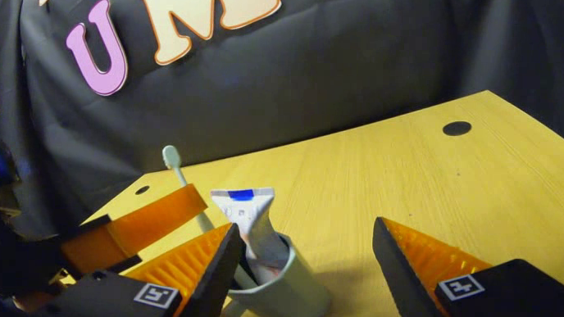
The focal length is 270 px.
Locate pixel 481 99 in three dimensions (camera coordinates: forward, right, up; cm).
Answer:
(41.2, 40.8, 11.9)

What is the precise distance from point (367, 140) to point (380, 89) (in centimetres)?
15.1

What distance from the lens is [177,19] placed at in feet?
1.699

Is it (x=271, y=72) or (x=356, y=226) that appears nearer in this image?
(x=356, y=226)

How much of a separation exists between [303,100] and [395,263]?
1.669ft

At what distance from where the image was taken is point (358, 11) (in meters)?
0.444

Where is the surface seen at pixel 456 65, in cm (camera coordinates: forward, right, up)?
(46.5, 39.6, 22.6)

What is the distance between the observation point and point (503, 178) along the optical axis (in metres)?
0.236

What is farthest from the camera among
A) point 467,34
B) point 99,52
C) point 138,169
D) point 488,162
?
point 138,169

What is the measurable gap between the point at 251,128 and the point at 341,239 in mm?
417

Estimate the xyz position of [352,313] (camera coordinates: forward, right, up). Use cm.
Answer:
(19.6, 5.8, -16.6)

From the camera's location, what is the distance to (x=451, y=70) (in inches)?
18.67

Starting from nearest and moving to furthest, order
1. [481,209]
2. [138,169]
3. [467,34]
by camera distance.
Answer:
[481,209]
[467,34]
[138,169]

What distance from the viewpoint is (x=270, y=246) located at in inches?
7.18

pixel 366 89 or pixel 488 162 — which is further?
pixel 366 89

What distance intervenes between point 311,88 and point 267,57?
0.409ft

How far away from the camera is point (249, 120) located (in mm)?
624

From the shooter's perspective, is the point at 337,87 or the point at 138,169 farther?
the point at 138,169

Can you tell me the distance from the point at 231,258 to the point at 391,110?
20.90 inches

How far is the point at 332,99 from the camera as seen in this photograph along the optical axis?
56.0 cm

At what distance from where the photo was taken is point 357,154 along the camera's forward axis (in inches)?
17.62

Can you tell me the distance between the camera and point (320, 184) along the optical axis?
16.36 inches

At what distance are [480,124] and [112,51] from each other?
89.3cm
